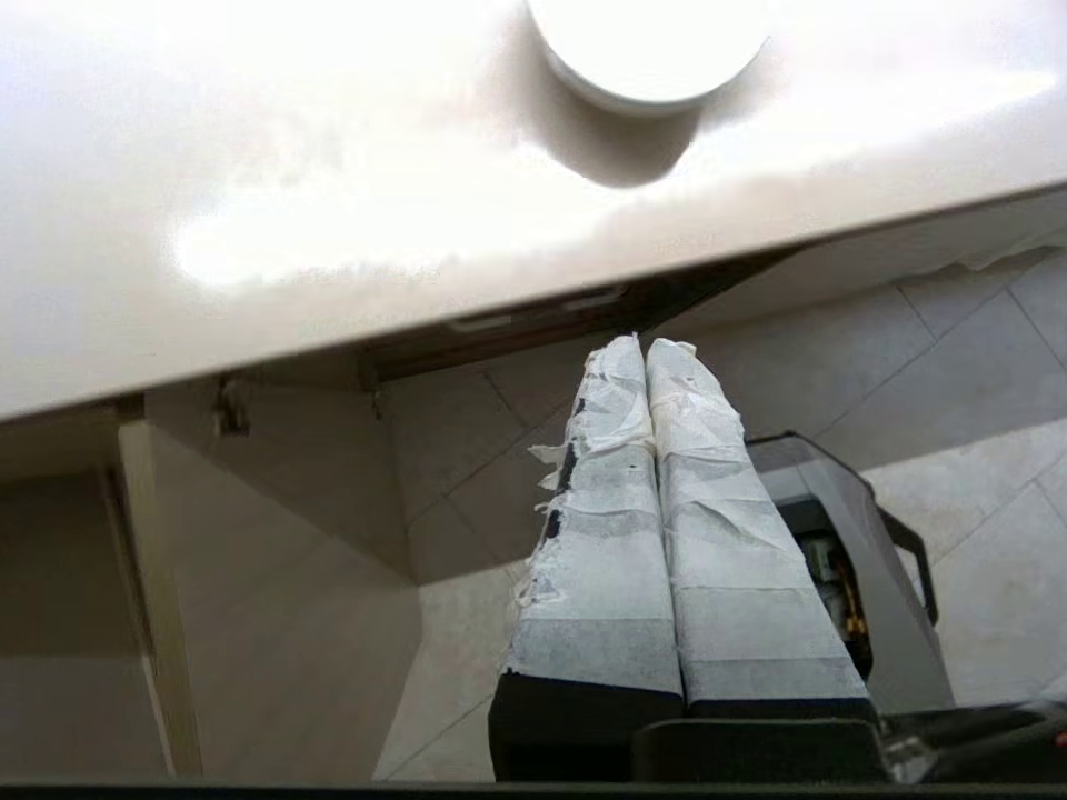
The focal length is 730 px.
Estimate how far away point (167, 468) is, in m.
0.404
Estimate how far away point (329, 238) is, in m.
0.367
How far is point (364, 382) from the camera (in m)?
1.069
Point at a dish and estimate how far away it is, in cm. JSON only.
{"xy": [648, 45], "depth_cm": 32.4}
